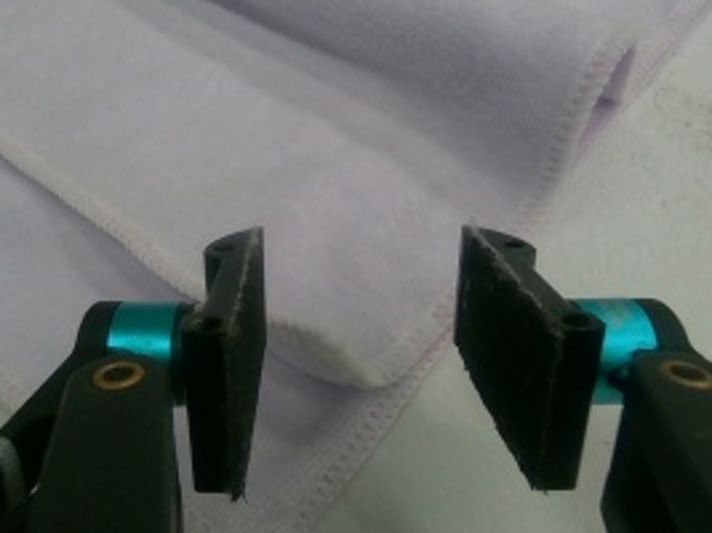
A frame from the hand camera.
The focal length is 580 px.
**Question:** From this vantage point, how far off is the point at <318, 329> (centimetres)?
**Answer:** Around 13.5cm

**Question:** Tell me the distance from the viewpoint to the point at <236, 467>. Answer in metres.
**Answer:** Around 0.077m

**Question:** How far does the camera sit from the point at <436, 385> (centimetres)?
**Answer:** Around 13.2cm

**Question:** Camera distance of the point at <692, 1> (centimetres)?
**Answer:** Around 21.3cm

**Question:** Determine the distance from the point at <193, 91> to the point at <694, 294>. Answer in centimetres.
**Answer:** Around 15.5cm

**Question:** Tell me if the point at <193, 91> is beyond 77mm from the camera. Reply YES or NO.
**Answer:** YES

